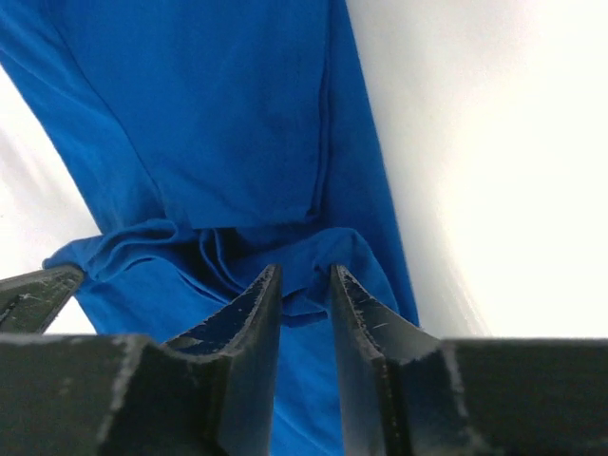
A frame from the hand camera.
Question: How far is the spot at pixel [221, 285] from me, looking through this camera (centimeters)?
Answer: I'd say 21.9 cm.

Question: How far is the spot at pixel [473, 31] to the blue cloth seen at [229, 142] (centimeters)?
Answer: Close to 12.4 cm.

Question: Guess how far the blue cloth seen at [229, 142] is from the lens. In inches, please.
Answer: Somewhere near 7.9 in.

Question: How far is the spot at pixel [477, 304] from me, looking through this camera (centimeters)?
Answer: Somewhere near 17.6 cm.

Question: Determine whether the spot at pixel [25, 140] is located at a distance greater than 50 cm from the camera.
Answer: no

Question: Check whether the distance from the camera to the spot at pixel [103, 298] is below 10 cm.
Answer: no

